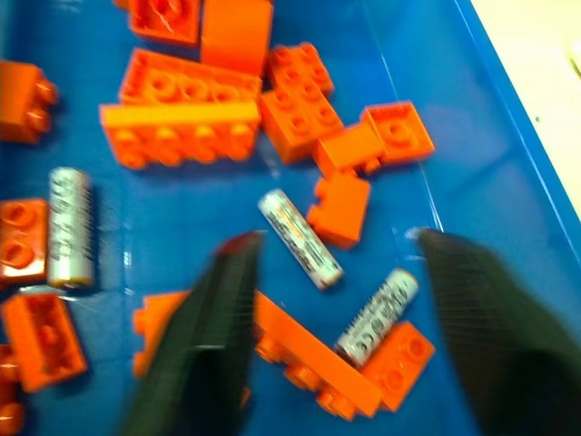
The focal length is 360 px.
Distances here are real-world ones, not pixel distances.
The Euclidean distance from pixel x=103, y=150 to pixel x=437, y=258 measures 15 cm.
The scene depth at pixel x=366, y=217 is 18 cm.
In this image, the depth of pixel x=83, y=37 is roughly 18 cm.
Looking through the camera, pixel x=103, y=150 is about 16 cm away.
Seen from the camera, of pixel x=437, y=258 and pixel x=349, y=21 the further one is pixel x=349, y=21.
